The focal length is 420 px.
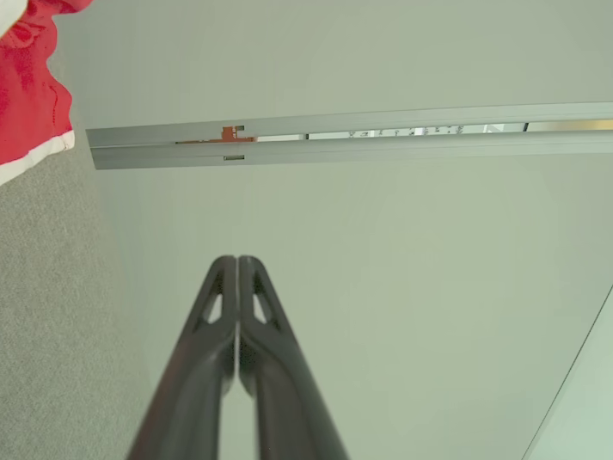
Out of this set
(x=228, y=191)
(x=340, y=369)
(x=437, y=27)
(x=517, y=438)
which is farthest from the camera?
(x=517, y=438)

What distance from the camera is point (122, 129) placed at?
653 millimetres

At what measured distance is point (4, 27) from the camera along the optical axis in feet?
0.434

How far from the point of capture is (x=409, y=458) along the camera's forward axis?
46.19 inches

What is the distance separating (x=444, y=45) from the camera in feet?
2.158

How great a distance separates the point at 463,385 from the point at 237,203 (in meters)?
0.697

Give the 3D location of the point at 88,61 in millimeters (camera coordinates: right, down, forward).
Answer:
(-328, -259, 594)

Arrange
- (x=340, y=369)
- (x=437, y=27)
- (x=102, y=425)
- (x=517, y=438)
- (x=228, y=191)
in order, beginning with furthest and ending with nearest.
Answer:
(x=517, y=438) > (x=340, y=369) > (x=228, y=191) > (x=437, y=27) > (x=102, y=425)

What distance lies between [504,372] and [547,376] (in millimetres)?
104

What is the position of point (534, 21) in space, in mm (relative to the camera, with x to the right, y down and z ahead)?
(314, -291, 657)

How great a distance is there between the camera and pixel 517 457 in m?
1.208

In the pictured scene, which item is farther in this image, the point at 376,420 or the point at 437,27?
the point at 376,420

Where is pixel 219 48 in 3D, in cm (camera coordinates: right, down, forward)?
(-12.8, -26.9, 61.6)

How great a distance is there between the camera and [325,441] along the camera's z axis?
0.204ft

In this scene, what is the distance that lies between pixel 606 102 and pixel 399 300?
46.2 centimetres

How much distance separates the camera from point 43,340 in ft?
0.808

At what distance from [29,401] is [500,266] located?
0.836 meters

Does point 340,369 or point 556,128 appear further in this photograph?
point 340,369

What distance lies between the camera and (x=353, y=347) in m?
0.945

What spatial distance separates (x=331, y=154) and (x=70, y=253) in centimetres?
49.9

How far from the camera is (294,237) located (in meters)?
0.789

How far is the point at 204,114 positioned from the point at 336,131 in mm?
214

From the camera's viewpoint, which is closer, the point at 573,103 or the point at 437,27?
the point at 437,27
